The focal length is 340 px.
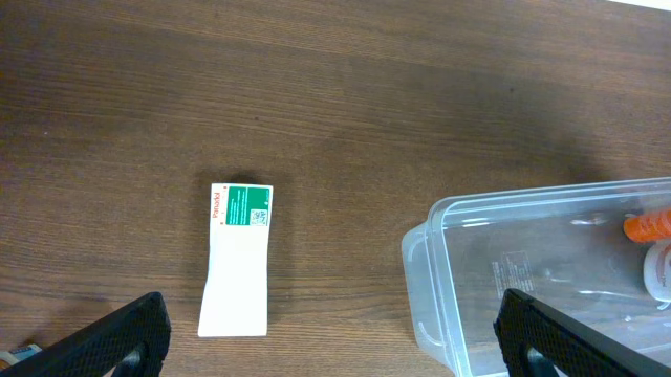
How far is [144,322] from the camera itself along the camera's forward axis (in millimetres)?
83

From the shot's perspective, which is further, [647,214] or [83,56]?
[647,214]

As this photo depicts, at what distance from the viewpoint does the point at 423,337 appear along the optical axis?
0.296 meters

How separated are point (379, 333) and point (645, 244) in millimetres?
316

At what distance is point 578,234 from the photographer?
35.9cm

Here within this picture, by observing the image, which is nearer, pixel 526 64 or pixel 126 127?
pixel 126 127

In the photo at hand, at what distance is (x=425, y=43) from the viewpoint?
40.0cm

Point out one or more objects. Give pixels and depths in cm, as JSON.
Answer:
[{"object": "tub", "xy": [516, 278], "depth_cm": 33.4}]

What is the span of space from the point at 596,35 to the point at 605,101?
0.333 feet

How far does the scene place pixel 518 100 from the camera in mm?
399

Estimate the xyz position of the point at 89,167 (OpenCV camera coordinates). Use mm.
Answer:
(-220, -20, 301)

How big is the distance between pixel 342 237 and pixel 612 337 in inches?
11.34

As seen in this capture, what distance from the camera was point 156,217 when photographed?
0.977 feet

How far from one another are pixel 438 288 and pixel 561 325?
0.158 metres

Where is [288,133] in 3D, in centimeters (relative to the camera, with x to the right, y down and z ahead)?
(-4.7, -5.6, 34.0)

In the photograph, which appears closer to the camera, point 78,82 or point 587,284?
point 78,82

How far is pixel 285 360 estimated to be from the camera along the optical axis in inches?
11.13

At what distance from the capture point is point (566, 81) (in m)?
0.419
